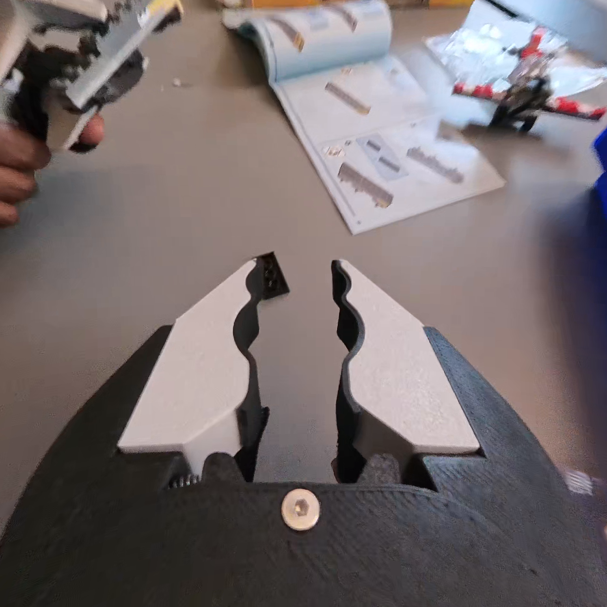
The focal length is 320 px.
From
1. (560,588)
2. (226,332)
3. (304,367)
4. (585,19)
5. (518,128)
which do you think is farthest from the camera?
(585,19)

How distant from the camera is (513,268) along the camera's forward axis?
0.685 feet

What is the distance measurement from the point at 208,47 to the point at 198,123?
0.129m

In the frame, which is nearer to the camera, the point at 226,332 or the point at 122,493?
the point at 122,493

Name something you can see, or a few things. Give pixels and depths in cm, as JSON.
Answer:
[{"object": "grey table", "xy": [169, 220], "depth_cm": 23.0}, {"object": "open instruction booklet", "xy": [374, 110], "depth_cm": 28.0}]

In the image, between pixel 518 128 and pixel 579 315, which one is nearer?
pixel 579 315

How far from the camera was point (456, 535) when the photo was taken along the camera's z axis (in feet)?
0.163

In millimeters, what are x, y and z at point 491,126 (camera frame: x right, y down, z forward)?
(163, -154, 271)

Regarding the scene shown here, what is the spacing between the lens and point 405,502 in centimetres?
5.3

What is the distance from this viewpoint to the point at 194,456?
0.064 m

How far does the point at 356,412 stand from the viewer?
71 millimetres

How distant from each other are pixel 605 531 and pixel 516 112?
10.41 inches

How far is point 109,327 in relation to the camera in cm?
19.4

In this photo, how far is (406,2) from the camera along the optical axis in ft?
1.187

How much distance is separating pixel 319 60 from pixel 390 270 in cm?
22.9

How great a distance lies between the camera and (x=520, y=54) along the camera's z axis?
27.7 cm

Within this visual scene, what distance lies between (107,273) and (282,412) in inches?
5.83

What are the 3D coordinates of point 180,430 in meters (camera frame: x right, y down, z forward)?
(-0.025, 0.026, 0.067)
